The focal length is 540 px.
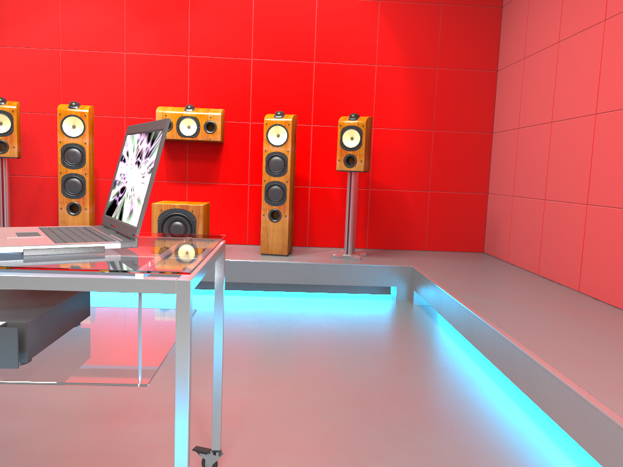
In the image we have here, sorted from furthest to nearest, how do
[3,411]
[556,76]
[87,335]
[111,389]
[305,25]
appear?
[305,25]
[556,76]
[111,389]
[3,411]
[87,335]

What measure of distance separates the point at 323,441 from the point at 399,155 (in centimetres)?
307

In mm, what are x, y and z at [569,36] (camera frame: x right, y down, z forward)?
(1571, -1204, 3290)

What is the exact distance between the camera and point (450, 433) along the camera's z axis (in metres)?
1.85

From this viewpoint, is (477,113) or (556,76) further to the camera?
(477,113)

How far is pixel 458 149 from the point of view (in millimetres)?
4465

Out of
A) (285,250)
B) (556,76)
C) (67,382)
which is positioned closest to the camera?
(67,382)

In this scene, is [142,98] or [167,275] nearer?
[167,275]

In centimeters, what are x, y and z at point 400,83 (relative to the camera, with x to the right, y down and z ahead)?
(72, -122, 438)

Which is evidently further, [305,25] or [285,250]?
[305,25]

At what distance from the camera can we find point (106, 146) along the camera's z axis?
433 cm

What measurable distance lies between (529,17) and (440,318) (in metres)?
2.25

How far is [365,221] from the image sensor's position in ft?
14.8

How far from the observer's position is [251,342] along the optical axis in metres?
2.74

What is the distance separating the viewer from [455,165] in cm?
448

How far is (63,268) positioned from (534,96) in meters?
3.57

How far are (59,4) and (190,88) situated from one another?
3.85ft

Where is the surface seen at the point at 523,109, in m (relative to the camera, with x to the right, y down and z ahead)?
(1.53, -0.89, 3.89)

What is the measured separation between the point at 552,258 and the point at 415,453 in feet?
7.00

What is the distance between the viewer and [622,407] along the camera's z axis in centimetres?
152

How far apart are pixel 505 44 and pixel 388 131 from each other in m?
1.12

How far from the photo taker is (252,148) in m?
4.38

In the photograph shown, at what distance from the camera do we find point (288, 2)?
4.27 meters
